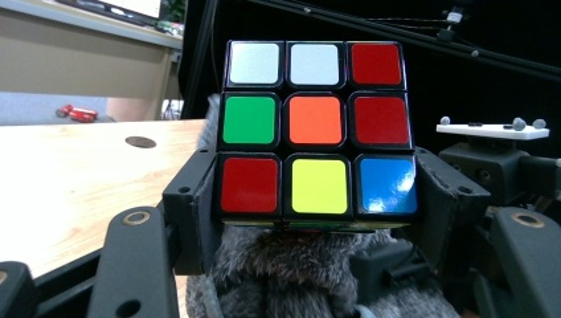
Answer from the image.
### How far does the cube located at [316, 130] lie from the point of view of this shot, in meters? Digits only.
0.091

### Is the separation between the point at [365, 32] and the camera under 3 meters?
Yes.

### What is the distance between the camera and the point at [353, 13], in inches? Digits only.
46.5

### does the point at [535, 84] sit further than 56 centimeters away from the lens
Yes.

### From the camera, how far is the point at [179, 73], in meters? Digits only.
1.552

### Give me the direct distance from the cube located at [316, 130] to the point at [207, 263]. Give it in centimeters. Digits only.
5.1

